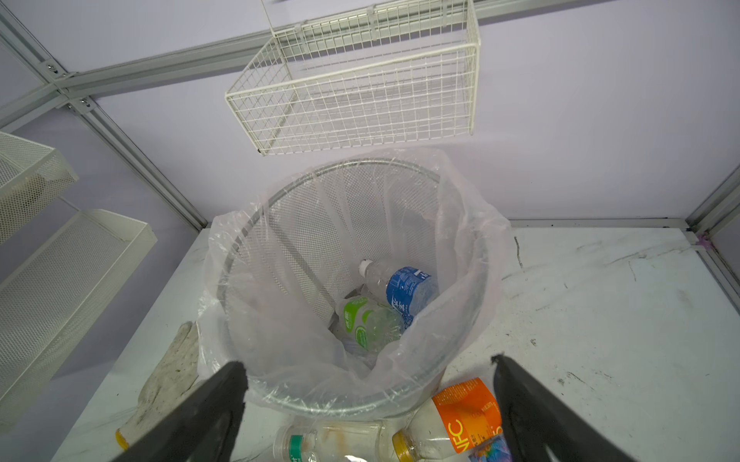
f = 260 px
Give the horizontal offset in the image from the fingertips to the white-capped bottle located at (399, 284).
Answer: 52 millimetres to the right
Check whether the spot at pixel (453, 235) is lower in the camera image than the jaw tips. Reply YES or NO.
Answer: NO
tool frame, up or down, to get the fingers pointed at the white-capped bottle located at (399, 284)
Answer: down
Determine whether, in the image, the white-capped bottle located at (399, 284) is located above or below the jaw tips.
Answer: above
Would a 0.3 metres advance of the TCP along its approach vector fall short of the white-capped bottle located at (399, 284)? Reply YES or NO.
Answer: NO
